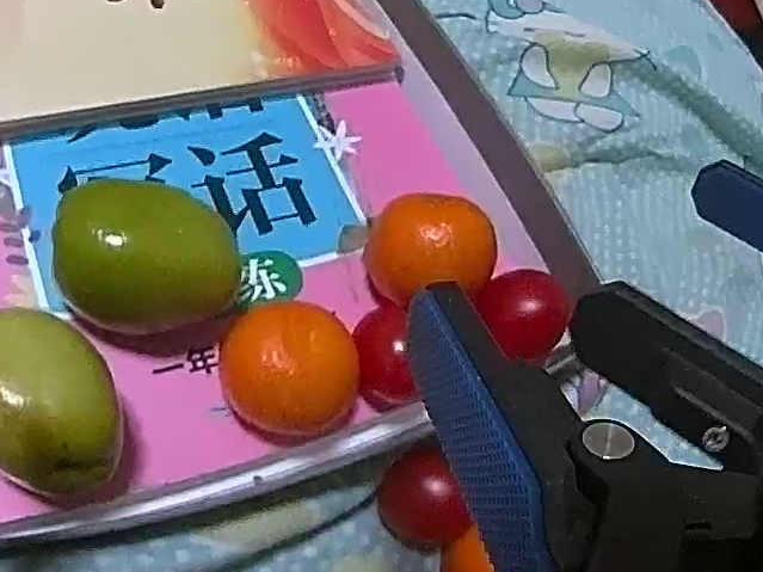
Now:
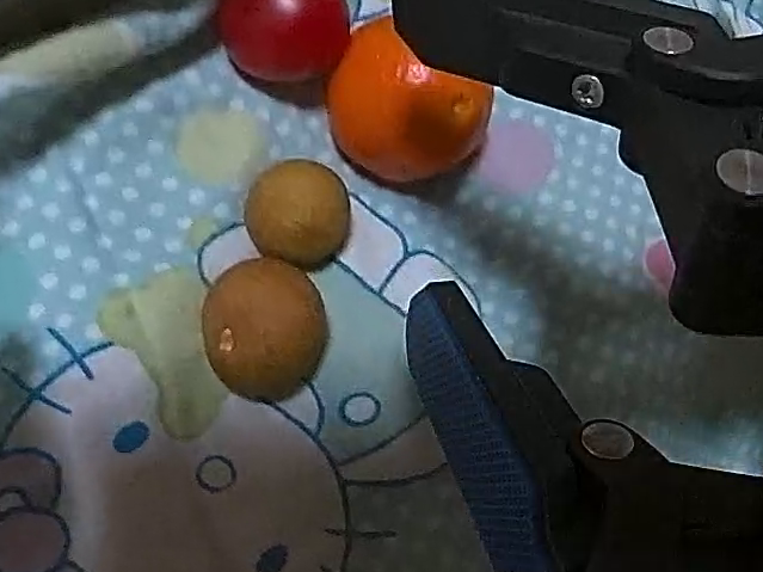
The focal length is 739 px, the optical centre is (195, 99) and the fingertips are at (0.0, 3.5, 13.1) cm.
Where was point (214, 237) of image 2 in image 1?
out of view
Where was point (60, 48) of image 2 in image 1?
[266, 522]
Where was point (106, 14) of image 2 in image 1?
[302, 492]
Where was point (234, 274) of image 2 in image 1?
out of view
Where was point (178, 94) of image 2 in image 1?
[336, 542]
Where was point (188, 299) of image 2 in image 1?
out of view
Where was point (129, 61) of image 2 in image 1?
[312, 528]
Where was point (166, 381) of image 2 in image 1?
out of view
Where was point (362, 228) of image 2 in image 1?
out of view
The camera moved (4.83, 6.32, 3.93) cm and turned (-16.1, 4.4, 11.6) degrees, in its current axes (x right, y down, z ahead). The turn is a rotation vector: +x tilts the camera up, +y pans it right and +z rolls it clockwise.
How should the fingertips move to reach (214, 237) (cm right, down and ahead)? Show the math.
In image 1: out of view, so can't triangulate
Depth by eye ~ 15.8 cm
Right of the camera = (x - centre x) * depth / focal length = (214 - 195) * 15.8 / 739 = 0.4 cm
Down from the camera = (y - centre y) * depth / focal length = (237 - 99) * 15.8 / 739 = 3.0 cm
From the fingertips = (right, down, depth) - fingertips = (0.4, 3.0, 15.8) - (0.0, 3.5, 13.1) = (0.4, -0.5, 2.7) cm
Between the fingers? no
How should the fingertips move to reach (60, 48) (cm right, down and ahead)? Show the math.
In image 1: (266, 522)
Lens distortion: too large to triangulate
Depth by eye ~ 14.9 cm
Right of the camera = (x - centre x) * depth / focal length = (60 - 195) * 14.9 / 739 = -2.7 cm
Down from the camera = (y - centre y) * depth / focal length = (48 - 99) * 14.9 / 739 = -1.0 cm
From the fingertips = (right, down, depth) - fingertips = (-2.7, -1.0, 14.9) - (0.0, 3.5, 13.1) = (-2.7, -4.5, 1.8) cm
Between the fingers? no
